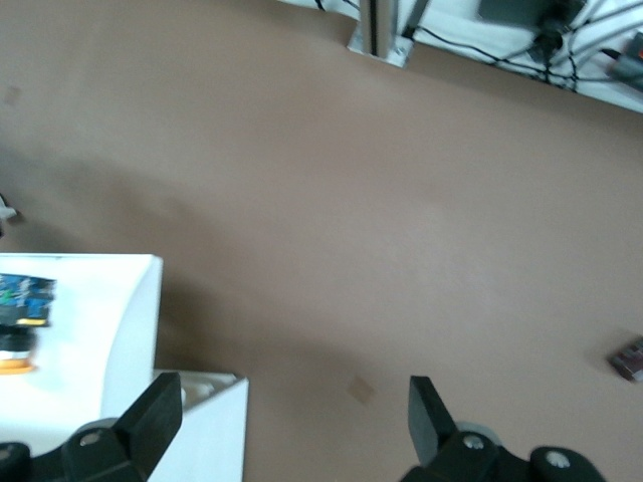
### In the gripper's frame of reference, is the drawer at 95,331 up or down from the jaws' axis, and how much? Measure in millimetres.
Down: 32 millimeters

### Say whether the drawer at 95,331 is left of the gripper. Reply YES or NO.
YES

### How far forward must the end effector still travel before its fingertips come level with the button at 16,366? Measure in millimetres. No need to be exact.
156 millimeters

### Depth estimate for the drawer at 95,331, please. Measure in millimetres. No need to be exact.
319 millimeters

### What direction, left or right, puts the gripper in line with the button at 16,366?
Left

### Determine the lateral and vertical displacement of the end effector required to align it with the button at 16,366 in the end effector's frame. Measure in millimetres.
Left: 246 millimeters and down: 62 millimeters

